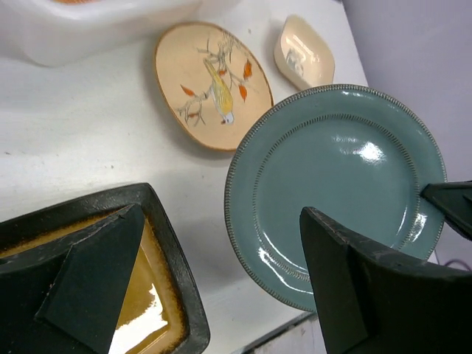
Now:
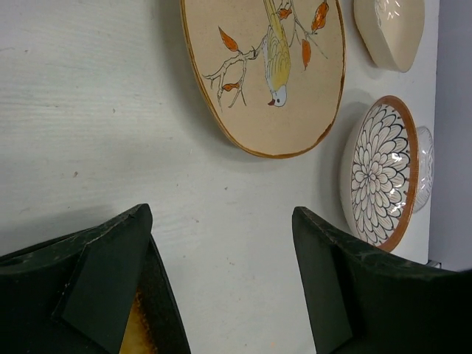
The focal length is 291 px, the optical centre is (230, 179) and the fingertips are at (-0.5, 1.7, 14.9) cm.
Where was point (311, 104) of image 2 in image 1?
[252, 120]
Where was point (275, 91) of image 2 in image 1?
[224, 115]
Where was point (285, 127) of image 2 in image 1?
[235, 135]
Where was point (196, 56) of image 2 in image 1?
[168, 101]
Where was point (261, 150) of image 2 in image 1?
[219, 147]
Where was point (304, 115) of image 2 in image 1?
[248, 127]
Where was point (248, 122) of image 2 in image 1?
[208, 133]
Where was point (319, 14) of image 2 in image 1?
[246, 69]
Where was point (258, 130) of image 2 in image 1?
[216, 138]
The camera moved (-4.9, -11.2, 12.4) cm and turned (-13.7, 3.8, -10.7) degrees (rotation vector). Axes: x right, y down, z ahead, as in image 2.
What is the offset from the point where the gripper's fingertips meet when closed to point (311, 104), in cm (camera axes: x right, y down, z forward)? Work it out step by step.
Same point in image 1: (252, 120)
Lens distortion: small
Without the rotation = (252, 120) rotated by (13.7, -3.8, 10.7) degrees = (252, 47)
Disparity in x = 252 - 311 = -59 px
Pixels from centre = 252 - 230 = 22 px
Depth = (focal length * move right - pixels from centre * move ahead) / disparity = (291 * (-4.9) - 22 * 12.4) / (-59) = (-1425.9 - 272.8) / (-59) = -1698.7 / (-59) = 28.8 cm
Right of the camera = (x - centre x) * depth / focal length = (311 - 230) * 28.8 / 291 = 8.0 cm
Down from the camera = (y - centre y) * depth / focal length = (104 - 179) * 28.8 / 291 = -7.4 cm
Offset = (right, down, depth) - fingertips = (8.0, -7.4, 28.8) - (-0.5, 1.7, 14.9) = (8.5, -9.1, 13.9) cm
Is that point where the fingertips would close? no
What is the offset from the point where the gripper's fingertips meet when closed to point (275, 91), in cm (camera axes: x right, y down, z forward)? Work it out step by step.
Same point in image 1: (224, 115)
Lens distortion: small
Without the rotation = (224, 115) rotated by (13.7, -3.8, 10.7) degrees = (223, 35)
Disparity in y = 35 - 91 = -56 px
Pixels from centre = 35 - 179 = -144 px
Depth = (focal length * move down - pixels from centre * move ahead) / disparity = (291 * (-11.2) - (-144) * 12.4) / (-56) = (-3259.2 - (-1785.6)) / (-56) = -1473.6 / (-56) = 26.3 cm
Right of the camera = (x - centre x) * depth / focal length = (275 - 230) * 26.3 / 291 = 4.1 cm
Down from the camera = (y - centre y) * depth / focal length = (91 - 179) * 26.3 / 291 = -8.0 cm
Offset = (right, down, depth) - fingertips = (4.1, -8.0, 26.3) - (-0.5, 1.7, 14.9) = (4.6, -9.7, 11.4) cm
Is that point where the fingertips would close? no
